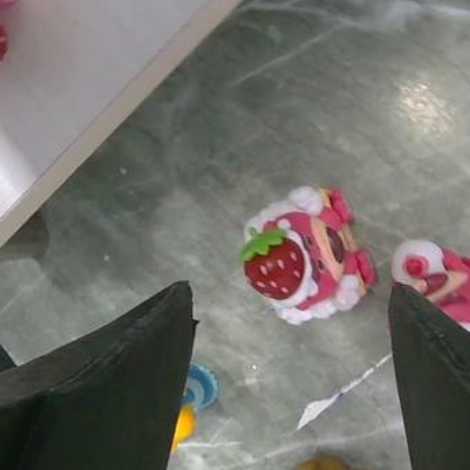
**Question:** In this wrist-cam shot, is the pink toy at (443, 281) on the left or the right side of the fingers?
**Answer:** Right.

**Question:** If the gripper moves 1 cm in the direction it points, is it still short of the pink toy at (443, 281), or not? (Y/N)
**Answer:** Y.

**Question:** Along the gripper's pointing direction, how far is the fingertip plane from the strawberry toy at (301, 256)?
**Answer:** 0.032 m.

